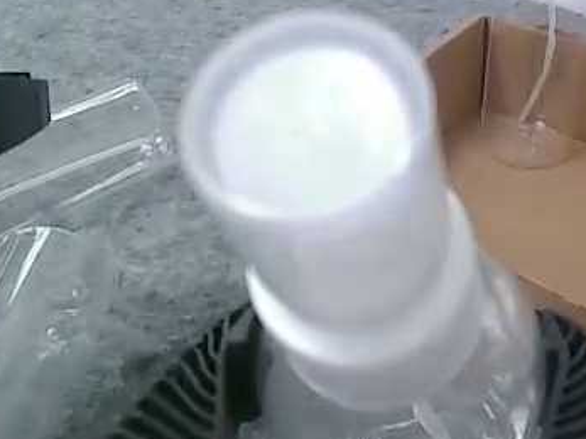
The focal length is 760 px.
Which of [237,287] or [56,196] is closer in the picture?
[237,287]

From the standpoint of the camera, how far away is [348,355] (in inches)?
3.62

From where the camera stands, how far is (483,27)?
359 millimetres

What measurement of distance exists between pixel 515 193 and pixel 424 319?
0.252 metres

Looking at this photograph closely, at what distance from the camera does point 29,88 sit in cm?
20.0

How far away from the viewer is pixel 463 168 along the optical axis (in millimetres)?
346

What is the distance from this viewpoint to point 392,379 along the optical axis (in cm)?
9.7

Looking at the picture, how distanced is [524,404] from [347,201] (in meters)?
0.057

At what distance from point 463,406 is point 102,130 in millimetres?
314

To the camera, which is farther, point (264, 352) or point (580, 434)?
point (264, 352)

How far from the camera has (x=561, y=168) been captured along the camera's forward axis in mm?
342

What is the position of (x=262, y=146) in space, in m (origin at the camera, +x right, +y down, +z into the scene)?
(-0.003, -0.007, 0.070)

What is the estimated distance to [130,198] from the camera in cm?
34.7

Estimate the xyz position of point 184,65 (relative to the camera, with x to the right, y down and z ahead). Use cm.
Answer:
(-6.0, -8.7, 43.7)

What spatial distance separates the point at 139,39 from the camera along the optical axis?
46.4 cm

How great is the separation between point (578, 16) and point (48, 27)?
32.4 cm

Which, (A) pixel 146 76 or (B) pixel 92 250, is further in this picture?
(A) pixel 146 76

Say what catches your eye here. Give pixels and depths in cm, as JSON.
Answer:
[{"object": "bottle", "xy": [333, 183], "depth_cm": 6.9}]
